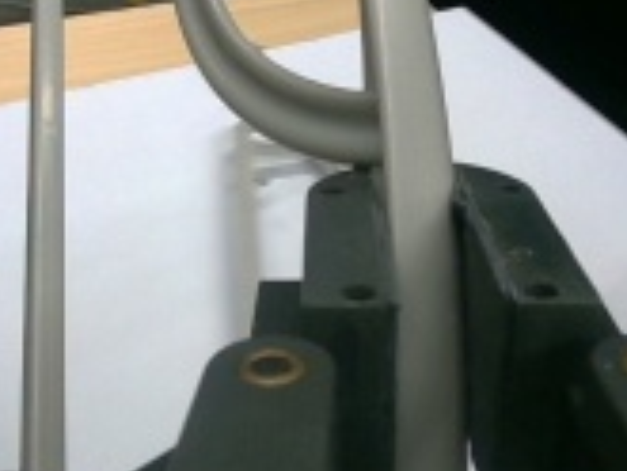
<question>how far away is the spot at pixel [594, 150] from the camera in this shot
Report lengths in centimeters.</question>
<answer>65.3</answer>
<question>Tell me the distance from the camera to the spot at pixel [5, 203]. Report lengths in centimeters.</question>
<answer>43.0</answer>
<question>Give me the range from the camera to the spot at pixel [324, 77]. Report lengths in centimeters.</question>
<answer>60.4</answer>
<question>Kindly provide the distance between the spot at pixel [484, 93] and the spot at pixel [324, 77]. Report lengths in centimeters.</question>
<answer>14.1</answer>
<question>Depth reading at the spot at pixel [484, 93]? Report lengths in centimeters.</question>
<answer>65.9</answer>
<question>Depth reading at the spot at pixel [355, 43]? Report lengths in centimeters.</question>
<answer>65.5</answer>
